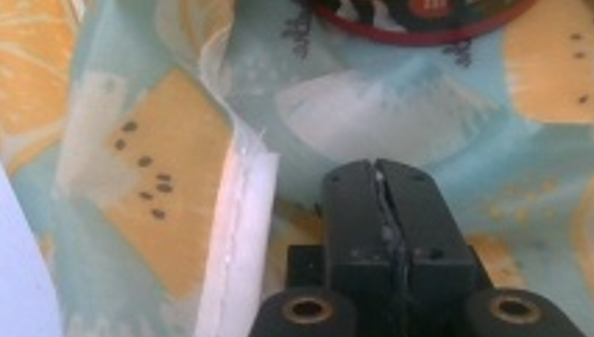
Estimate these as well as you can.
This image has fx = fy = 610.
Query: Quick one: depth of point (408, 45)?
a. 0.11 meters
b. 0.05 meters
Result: a
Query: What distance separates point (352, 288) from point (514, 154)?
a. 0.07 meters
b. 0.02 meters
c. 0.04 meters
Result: c
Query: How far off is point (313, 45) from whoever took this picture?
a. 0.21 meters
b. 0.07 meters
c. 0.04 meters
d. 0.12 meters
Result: d
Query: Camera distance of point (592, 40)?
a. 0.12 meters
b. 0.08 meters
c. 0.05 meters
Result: a
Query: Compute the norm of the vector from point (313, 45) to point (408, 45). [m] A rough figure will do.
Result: 0.02 meters
